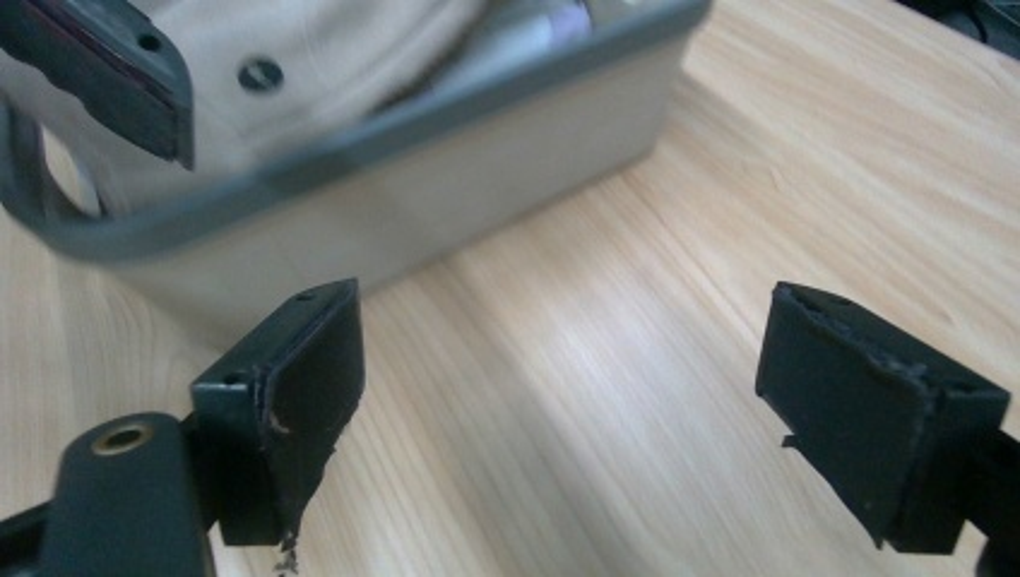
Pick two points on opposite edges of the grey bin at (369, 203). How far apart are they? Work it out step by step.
Physical size ≈ 24.2 cm
Edges: (41, 238), (658, 132)
Size in the image = sqrt((658 - 41)^2 + (238 - 132)^2) = 626 px
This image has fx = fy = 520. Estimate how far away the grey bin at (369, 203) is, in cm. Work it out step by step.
Distance from the camera = focal length * physical size / size in the image = 520 * 24.2 / 626 = 20.1 cm
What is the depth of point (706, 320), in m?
0.22
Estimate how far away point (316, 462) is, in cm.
7.5
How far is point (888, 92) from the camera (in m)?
0.30
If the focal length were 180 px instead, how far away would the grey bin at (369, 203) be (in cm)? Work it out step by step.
Distance from the camera = focal length * physical size / size in the image = 180 * 24.2 / 626 = 7.0 cm
